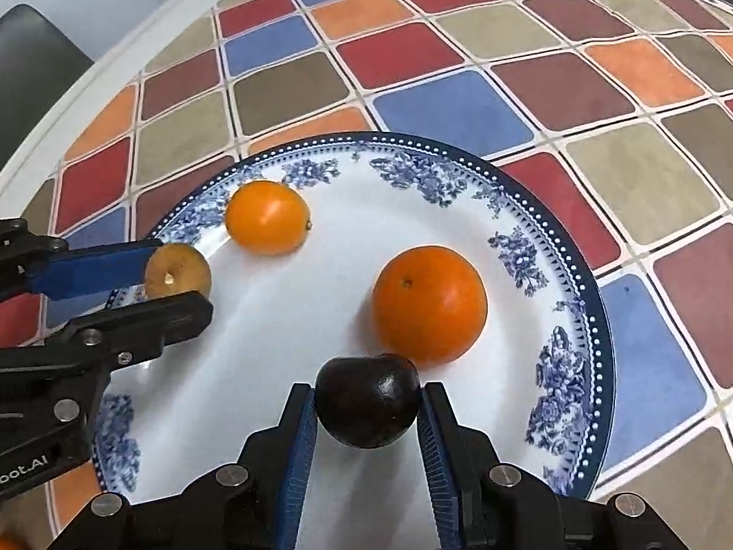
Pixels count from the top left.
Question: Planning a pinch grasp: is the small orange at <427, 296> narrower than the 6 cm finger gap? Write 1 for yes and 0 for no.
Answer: 1

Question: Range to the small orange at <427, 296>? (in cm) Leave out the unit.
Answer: 13

